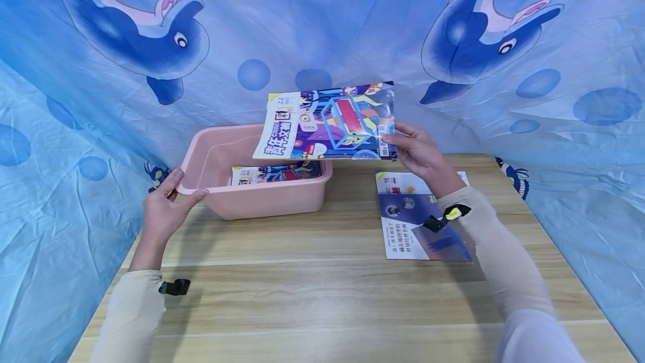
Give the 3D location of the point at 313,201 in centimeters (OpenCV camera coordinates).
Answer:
(-3.6, 5.4, 56.8)

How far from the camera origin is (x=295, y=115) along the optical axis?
48.4 centimetres

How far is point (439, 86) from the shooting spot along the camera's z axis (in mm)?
518

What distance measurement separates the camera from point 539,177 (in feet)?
1.954

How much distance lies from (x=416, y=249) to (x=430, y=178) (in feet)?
0.720

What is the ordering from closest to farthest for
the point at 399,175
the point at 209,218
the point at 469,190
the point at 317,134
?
the point at 469,190
the point at 317,134
the point at 209,218
the point at 399,175

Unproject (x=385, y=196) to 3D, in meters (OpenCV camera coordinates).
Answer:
(0.158, 0.048, 0.639)

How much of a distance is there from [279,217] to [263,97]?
0.334 metres

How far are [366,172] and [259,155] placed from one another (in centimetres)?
38.0

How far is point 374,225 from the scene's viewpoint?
58.1cm

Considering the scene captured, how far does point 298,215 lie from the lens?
604mm

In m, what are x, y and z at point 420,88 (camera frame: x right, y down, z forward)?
(0.206, -0.230, 0.524)

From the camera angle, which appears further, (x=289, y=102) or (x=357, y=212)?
(x=357, y=212)

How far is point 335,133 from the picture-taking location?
45.6cm

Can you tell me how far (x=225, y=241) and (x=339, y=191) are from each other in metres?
0.324

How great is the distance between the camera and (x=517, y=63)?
0.468 m

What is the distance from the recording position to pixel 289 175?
0.674 metres

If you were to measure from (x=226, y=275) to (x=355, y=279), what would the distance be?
0.281 m

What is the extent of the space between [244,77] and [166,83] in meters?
0.169

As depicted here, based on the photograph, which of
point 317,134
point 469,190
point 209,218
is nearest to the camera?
point 469,190

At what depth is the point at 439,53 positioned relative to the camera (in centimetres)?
44.5

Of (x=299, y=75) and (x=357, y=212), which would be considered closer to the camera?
(x=299, y=75)

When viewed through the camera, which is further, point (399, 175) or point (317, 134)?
point (399, 175)
